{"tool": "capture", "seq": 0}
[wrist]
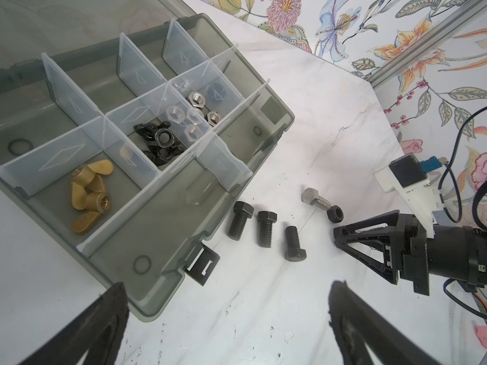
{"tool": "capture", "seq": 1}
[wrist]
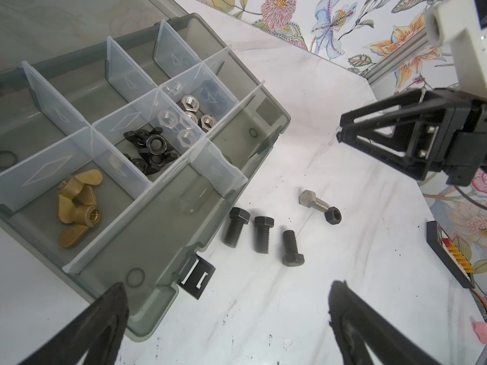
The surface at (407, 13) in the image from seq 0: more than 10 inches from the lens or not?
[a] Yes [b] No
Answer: a
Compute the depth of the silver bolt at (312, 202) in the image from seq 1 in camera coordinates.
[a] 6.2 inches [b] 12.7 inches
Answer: b
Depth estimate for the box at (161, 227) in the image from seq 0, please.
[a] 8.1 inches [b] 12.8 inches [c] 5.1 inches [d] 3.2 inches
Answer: a
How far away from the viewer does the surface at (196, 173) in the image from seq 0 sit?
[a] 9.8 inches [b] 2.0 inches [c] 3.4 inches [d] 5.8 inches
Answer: a
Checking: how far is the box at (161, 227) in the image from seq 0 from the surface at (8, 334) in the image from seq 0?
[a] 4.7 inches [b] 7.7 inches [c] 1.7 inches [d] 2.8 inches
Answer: a
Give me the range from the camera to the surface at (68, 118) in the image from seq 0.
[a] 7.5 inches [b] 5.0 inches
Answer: a
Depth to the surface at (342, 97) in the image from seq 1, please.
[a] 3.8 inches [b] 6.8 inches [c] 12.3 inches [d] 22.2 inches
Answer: d
